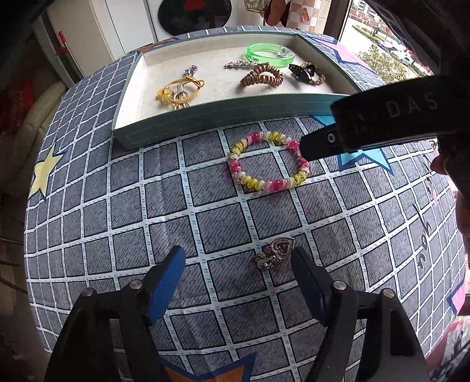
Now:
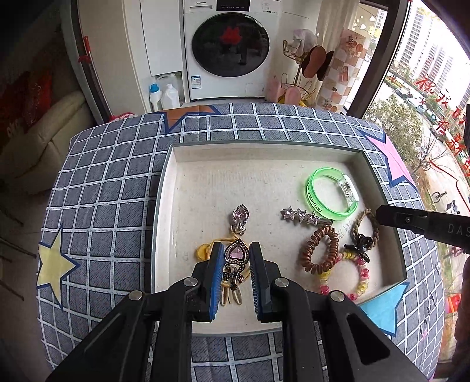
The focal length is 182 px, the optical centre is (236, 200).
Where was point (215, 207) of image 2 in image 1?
[173, 74]
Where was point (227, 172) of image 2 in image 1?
[183, 59]
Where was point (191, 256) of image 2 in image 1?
[154, 100]
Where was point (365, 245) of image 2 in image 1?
[306, 73]
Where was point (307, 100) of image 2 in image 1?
hidden
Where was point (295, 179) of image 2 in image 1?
[238, 53]
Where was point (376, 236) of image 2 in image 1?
[322, 77]
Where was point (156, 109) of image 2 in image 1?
hidden
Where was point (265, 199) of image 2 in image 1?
[212, 63]
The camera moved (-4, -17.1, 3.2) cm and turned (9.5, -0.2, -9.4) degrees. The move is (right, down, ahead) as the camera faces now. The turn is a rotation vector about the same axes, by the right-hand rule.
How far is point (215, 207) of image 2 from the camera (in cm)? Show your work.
In image 1: (173, 74)
Lens distortion: too large to triangulate
Estimated depth: about 20.8 cm
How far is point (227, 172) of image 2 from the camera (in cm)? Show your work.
In image 1: (183, 59)
Lens distortion: too large to triangulate
Estimated depth: about 23.3 cm
